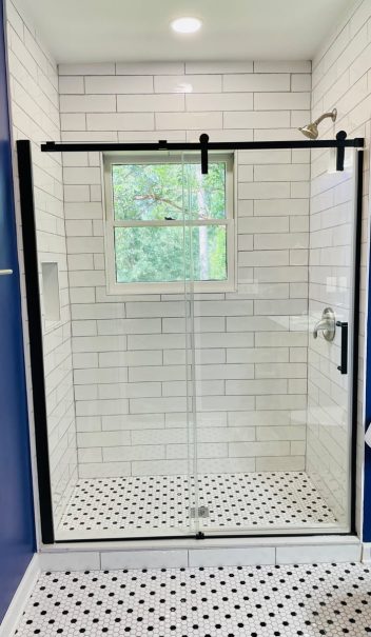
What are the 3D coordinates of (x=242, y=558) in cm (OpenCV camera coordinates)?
(27, 114, 200)

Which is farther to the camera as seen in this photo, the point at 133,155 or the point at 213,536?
the point at 133,155

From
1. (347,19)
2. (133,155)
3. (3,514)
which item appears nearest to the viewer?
(3,514)

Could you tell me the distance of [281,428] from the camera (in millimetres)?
2701

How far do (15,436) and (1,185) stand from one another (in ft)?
3.42

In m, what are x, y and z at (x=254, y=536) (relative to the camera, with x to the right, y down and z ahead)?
(0.34, 1.07, 2.06)

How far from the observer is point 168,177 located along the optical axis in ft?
8.07

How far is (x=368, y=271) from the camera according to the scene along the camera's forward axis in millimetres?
1882

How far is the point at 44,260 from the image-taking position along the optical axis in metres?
2.09

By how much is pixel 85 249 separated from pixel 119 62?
3.63 ft

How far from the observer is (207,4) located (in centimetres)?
190

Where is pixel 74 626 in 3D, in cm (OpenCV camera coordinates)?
(-44, 121, 165)

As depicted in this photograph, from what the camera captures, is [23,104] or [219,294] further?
[219,294]

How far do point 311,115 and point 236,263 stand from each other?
3.28 feet

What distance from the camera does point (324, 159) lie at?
219cm

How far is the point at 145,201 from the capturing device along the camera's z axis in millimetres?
2521

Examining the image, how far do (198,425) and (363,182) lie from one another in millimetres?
1686

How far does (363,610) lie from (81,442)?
1.71 meters

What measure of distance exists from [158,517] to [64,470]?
593mm

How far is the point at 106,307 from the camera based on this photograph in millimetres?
2574

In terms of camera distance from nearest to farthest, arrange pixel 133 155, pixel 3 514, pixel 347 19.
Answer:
1. pixel 3 514
2. pixel 347 19
3. pixel 133 155

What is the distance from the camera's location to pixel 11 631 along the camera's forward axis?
1.62m
